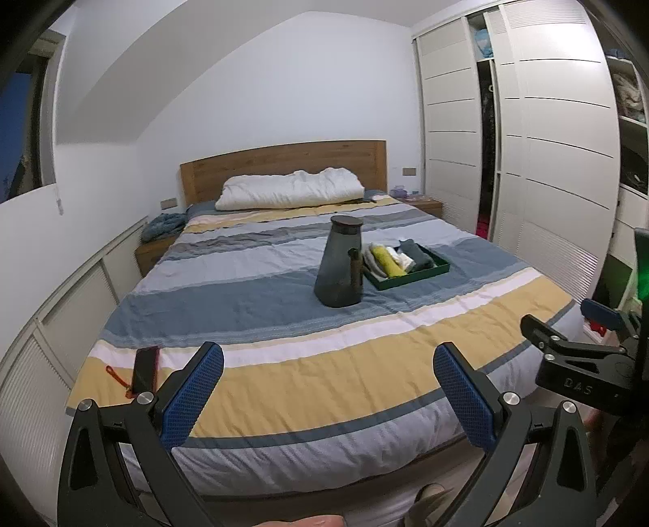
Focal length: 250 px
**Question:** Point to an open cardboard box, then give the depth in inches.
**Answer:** I don't see the open cardboard box anywhere in the frame.

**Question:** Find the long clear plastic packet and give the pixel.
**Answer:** This photo doesn't show any long clear plastic packet.

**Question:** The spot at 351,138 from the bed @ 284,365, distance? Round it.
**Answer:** As the crow flies, the spot at 351,138 to the bed @ 284,365 is 70 inches.

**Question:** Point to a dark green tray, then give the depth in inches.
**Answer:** 434,270, 30 inches

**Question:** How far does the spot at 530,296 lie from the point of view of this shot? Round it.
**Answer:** The distance from the camera to the spot at 530,296 is 25 inches.

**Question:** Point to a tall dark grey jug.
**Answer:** 339,264

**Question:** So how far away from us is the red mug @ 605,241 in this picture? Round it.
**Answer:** No red mug in view, so I can't say.

